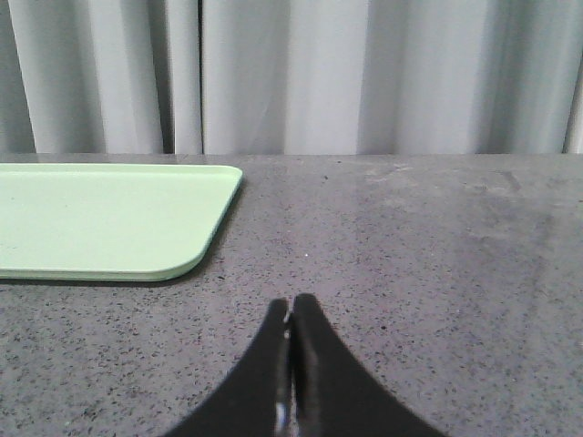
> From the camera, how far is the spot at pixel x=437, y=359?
25.0 cm
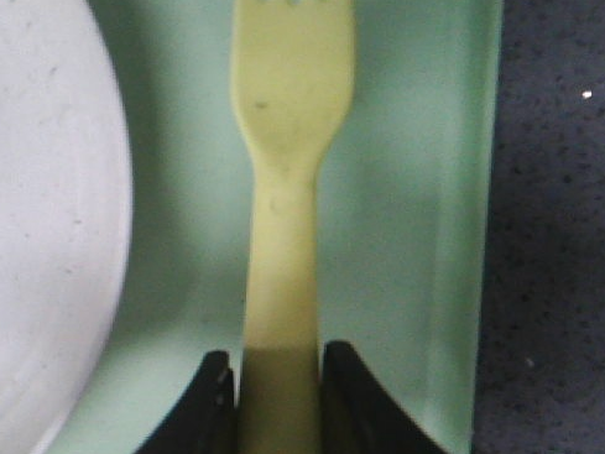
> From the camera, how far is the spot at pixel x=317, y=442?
9.9 cm
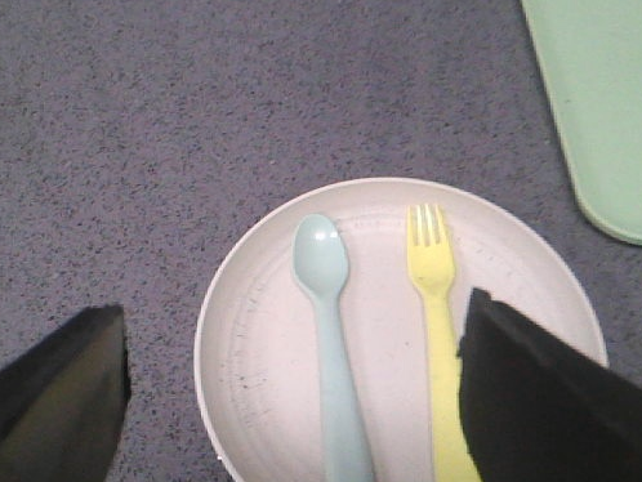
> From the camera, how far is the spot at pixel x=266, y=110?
44.4 cm
